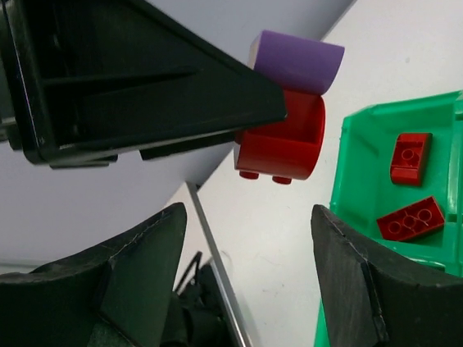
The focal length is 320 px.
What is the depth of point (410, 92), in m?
0.400
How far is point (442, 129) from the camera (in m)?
0.356
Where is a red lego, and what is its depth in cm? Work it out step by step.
Location: (420, 218)
Opposite edges: (405, 206), (417, 237)
Size in the image = sqrt((417 - 405)^2 + (237 - 206)^2) = 33 px
True size ≈ 3.4 cm
Depth = focal length * true size / size in the image = 320 * 3.4 / 33 = 33.0 cm
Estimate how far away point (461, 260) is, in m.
0.243
